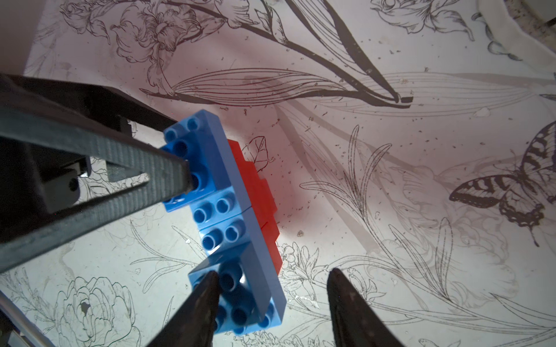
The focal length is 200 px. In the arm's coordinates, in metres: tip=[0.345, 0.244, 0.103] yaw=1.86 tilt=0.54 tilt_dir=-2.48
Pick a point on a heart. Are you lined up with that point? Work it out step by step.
Heart: at (228, 210)
Spot straight below the gripper: (295, 230)
Error right in the picture ≈ -0.028 m
Error up in the picture ≈ 0.030 m
Picture right, in the arm's axes = (cos(yaw), sin(yaw)) = (cos(1.86), sin(1.86)) = (-0.285, 0.958)
Picture up, in the arm's axes = (-sin(yaw), cos(yaw)) = (-0.958, -0.285)
Move = error right · picture right + error up · picture up = -0.028 · (-0.285, 0.958) + 0.030 · (-0.958, -0.285) = (-0.021, -0.035) m
Goal = tip + move = (0.345, 0.244) + (-0.021, -0.035) = (0.324, 0.209) m
Distance to move = √((-0.021)² + (-0.035)²) = 0.041 m
Lined up (within 0.02 m)? 0.041 ≥ 0.02, so no
